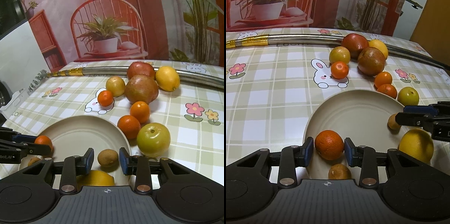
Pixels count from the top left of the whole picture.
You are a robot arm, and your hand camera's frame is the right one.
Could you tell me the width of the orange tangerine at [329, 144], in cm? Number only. 3.0
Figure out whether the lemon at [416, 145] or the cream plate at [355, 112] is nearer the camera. lemon
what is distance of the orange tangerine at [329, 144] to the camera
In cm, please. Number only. 13.9
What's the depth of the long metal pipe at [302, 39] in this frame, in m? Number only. 0.313
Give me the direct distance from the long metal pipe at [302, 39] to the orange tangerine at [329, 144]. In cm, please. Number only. 27.8
